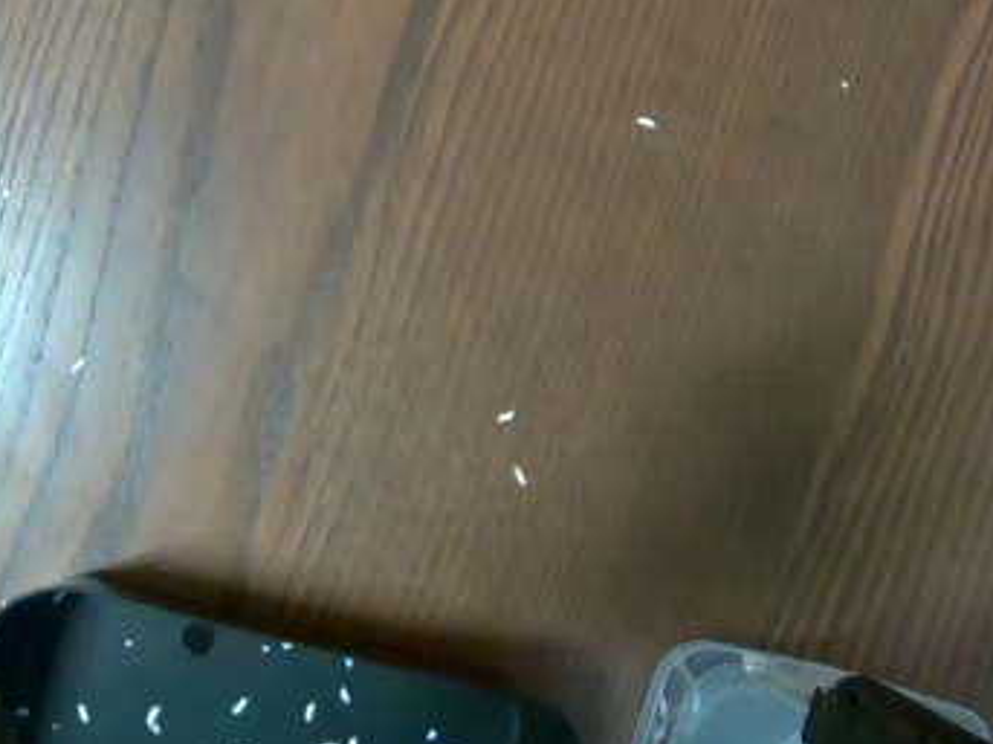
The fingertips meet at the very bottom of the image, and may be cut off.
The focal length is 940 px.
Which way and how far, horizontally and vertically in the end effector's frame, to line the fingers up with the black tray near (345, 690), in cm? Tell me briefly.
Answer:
Move 2.0 cm left and 15.6 cm down.
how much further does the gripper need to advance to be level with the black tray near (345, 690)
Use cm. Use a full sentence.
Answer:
To be level with the black tray near (345, 690), the gripper must still advance 17.3 cm.
